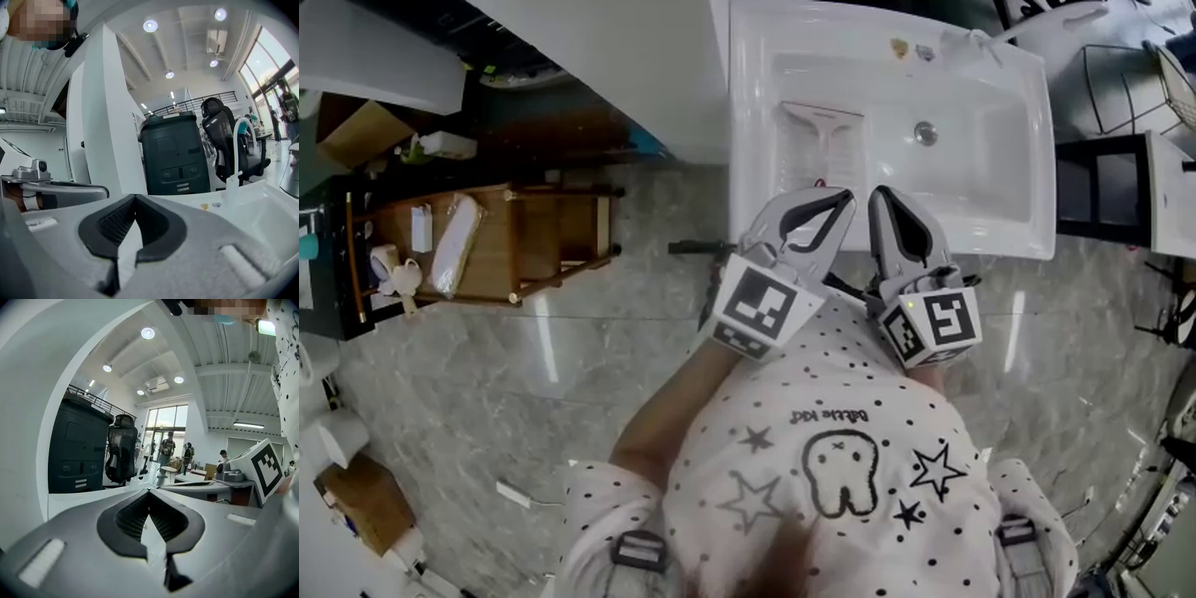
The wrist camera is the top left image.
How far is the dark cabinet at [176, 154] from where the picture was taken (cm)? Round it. That's 70 centimeters.
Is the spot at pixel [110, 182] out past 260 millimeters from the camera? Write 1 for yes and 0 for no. 1
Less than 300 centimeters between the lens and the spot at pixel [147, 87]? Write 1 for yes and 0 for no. 0
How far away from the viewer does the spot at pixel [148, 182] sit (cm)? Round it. 75 centimeters, roughly.
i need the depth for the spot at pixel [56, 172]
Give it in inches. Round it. Estimated at 84 inches.
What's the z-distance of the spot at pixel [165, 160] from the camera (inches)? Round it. 28 inches, roughly.
